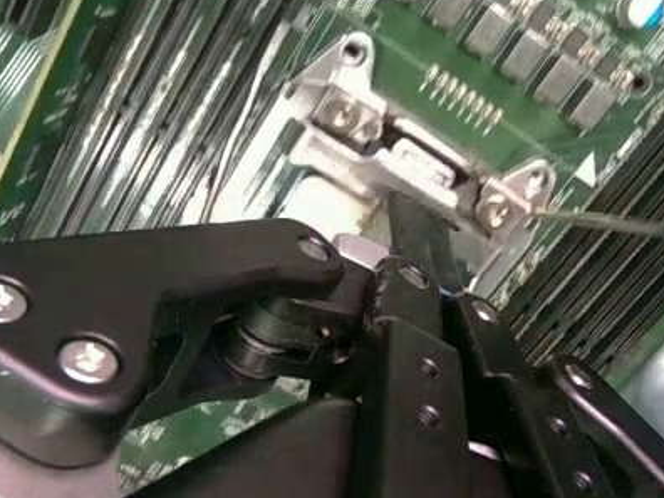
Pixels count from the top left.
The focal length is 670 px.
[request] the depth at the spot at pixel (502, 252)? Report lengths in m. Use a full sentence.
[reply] The distance between the lens and the spot at pixel (502, 252) is 0.178 m.
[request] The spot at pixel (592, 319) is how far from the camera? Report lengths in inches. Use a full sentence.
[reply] Seen from the camera, the spot at pixel (592, 319) lies at a depth of 7.3 in.
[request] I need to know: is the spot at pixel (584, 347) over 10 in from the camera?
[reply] No
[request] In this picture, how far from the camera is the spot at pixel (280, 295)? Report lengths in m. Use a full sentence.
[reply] From the lens, the spot at pixel (280, 295) is about 0.106 m away.
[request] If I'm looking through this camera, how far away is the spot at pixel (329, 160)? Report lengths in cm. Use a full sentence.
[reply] The spot at pixel (329, 160) lies at roughly 16.4 cm from the camera.
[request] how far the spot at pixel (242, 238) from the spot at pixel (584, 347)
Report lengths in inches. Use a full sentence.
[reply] The actual distance between the spot at pixel (242, 238) and the spot at pixel (584, 347) is close to 4.9 in.
